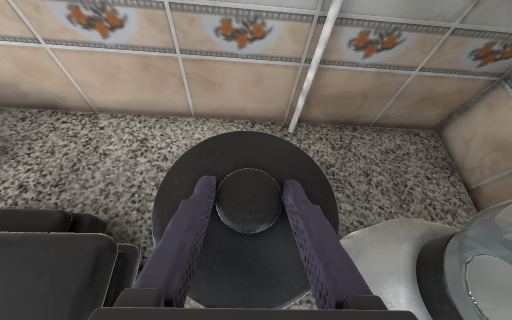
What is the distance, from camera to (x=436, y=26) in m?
0.313

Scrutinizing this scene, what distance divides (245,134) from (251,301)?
13.3cm

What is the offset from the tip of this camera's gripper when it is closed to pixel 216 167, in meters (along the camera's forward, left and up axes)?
(0.019, 0.029, 0.015)

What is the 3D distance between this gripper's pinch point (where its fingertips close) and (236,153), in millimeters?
41

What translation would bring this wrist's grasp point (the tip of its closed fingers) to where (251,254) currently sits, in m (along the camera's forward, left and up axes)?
(-0.013, -0.002, -0.045)

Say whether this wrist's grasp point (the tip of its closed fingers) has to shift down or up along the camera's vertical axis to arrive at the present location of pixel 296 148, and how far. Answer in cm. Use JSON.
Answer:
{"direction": "up", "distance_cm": 3.2}

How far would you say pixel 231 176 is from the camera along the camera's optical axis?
169mm

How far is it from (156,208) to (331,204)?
0.450ft

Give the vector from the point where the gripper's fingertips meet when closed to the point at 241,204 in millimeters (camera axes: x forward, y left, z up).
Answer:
(-9, 6, -11)

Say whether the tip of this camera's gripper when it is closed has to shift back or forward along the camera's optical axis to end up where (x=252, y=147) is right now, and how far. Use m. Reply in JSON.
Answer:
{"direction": "forward", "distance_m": 0.033}

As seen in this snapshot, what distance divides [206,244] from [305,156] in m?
0.111

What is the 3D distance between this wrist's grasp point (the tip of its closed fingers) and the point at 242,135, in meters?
0.060

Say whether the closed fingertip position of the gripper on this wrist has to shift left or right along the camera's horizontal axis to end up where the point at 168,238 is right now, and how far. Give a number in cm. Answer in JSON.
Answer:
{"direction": "left", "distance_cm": 3.2}

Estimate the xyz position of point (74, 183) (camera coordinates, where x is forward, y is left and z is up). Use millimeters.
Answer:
(376, 310, -40)

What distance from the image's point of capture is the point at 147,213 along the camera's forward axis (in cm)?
36.2

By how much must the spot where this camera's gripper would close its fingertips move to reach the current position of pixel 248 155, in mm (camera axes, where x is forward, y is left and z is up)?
(28, 2, 25)

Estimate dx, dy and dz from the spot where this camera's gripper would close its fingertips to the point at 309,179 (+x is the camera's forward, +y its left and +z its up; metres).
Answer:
(0.021, -0.050, 0.004)

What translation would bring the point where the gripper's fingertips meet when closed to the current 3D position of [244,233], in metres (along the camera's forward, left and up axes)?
(-0.008, 0.004, -0.032)

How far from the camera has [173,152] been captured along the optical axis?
1.387 feet

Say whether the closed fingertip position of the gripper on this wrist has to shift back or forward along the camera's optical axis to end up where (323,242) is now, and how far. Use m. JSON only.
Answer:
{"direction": "back", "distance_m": 0.069}
